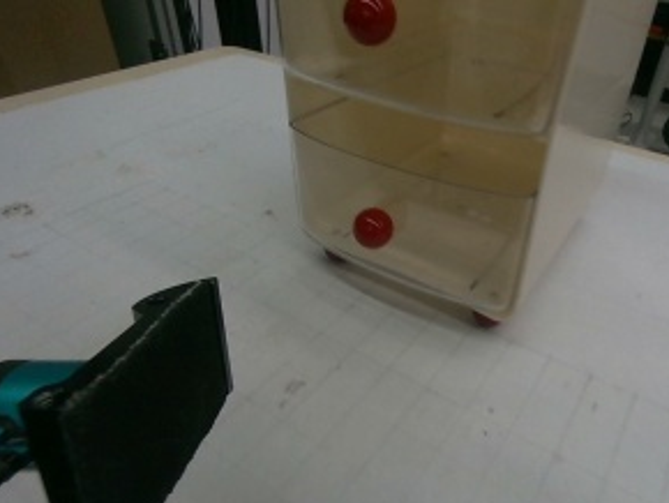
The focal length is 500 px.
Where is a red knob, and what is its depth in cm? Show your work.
Position in the image: (372, 31)
Edge pixels: (347, 23), (395, 23)
Span in pixels = 395 − 347 = 48 px
Actual span ≈ 1.7 cm
Depth = focal length × actual span ÷ span in pixels = 500 × 1.7 ÷ 48 = 17.7 cm
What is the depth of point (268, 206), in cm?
32.6
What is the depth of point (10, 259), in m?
0.272
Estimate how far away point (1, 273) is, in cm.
26.2
